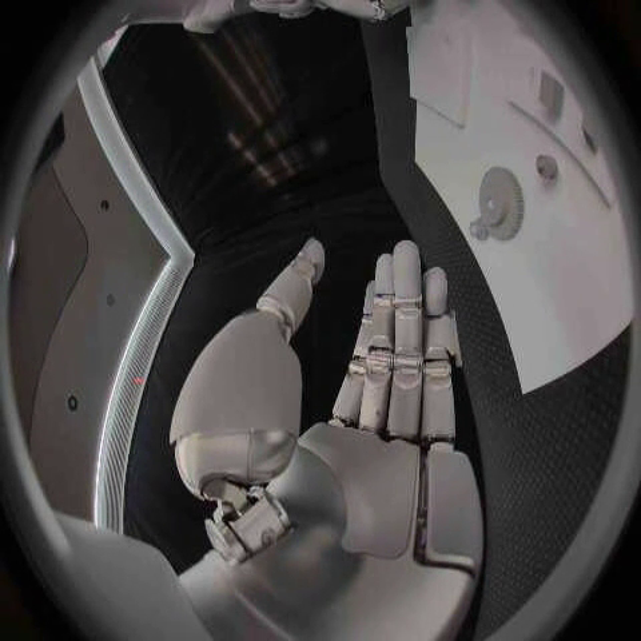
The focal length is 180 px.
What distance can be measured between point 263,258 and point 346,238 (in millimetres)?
538

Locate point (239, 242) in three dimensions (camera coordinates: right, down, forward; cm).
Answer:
(-66.7, -50.6, 131.2)

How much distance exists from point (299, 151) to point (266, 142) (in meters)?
0.21

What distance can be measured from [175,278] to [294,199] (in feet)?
4.33

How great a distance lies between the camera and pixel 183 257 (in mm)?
1484

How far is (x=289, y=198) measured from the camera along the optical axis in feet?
3.86

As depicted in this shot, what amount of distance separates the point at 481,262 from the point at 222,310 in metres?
1.24

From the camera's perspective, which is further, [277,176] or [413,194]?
[277,176]

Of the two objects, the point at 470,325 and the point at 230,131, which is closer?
the point at 470,325

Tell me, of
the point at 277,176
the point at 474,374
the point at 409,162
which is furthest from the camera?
the point at 277,176

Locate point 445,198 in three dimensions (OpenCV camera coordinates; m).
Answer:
(0.203, -0.165, 0.239)

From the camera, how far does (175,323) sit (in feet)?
4.21

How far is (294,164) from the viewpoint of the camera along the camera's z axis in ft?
3.29

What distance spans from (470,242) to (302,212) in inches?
44.36

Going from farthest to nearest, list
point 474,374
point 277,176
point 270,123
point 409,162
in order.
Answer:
point 277,176 → point 270,123 → point 409,162 → point 474,374

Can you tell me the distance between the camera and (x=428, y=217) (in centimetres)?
33.9

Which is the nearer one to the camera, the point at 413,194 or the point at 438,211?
the point at 438,211

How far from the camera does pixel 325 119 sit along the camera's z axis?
753 millimetres

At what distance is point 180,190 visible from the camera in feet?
3.59

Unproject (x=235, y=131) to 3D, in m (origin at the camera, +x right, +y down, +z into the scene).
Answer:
(-0.536, -0.930, 0.805)

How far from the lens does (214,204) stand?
1.23m

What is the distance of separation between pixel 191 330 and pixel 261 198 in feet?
3.09

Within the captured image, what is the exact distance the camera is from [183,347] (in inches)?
43.53
